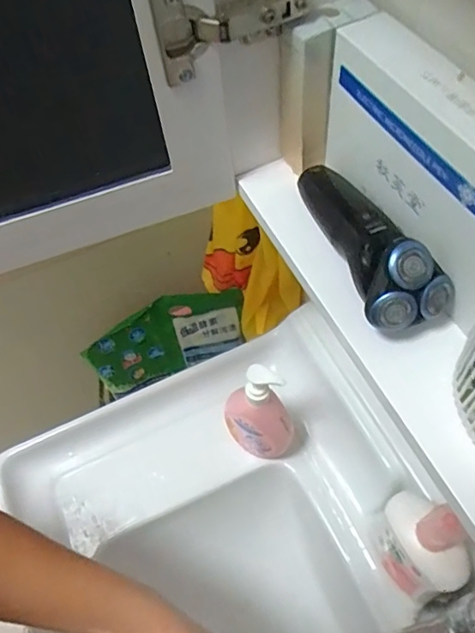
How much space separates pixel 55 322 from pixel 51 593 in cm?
61.8

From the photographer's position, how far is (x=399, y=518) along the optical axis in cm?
51.6

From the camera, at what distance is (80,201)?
39.3cm

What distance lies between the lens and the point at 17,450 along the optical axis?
2.124 feet

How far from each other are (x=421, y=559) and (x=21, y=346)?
0.759 meters

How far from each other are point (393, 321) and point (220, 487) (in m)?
0.420

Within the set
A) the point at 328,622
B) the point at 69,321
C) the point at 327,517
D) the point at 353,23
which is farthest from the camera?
the point at 69,321

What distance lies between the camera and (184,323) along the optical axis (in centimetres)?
79.3

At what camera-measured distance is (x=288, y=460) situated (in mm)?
659

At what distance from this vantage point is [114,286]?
94.9cm

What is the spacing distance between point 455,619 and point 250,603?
0.334 meters

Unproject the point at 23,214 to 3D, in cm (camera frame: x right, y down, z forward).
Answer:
(-16.3, -7.7, 38.6)

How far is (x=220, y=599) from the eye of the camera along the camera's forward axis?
0.702m

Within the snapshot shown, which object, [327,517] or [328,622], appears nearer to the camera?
[327,517]

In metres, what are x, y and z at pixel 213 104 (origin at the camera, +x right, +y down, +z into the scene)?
(-0.017, -0.156, 0.373)

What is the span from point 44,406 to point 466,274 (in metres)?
0.885

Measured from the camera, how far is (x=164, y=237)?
899 mm

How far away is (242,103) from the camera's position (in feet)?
1.256

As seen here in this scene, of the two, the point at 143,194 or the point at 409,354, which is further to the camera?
the point at 143,194

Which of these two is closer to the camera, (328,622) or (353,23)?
(353,23)

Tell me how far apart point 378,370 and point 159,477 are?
41.4 cm

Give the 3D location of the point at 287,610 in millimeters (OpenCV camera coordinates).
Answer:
(69, 404, 699)

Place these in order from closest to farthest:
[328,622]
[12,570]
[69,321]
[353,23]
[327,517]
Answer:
1. [353,23]
2. [12,570]
3. [327,517]
4. [328,622]
5. [69,321]
